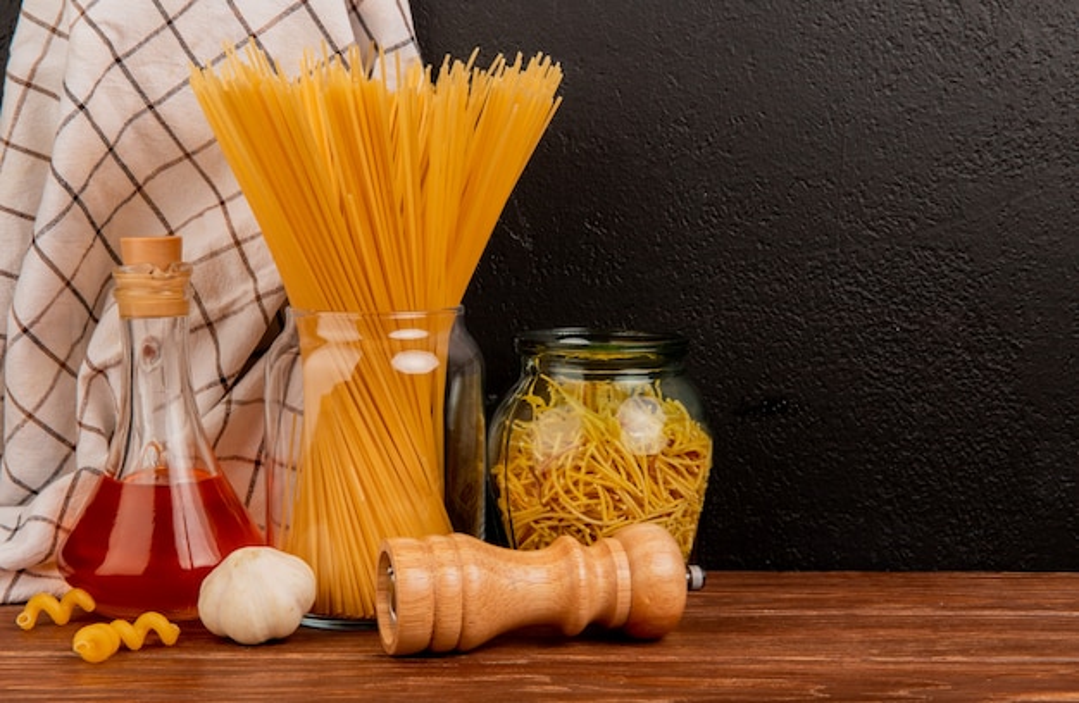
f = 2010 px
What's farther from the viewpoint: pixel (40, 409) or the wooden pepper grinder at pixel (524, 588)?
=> Pixel (40, 409).
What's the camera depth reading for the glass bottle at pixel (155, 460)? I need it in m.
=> About 0.966m.
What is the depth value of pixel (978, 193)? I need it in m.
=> About 1.105m.
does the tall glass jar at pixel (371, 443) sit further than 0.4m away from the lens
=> Yes.
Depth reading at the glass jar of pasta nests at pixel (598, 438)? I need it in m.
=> About 0.968m.
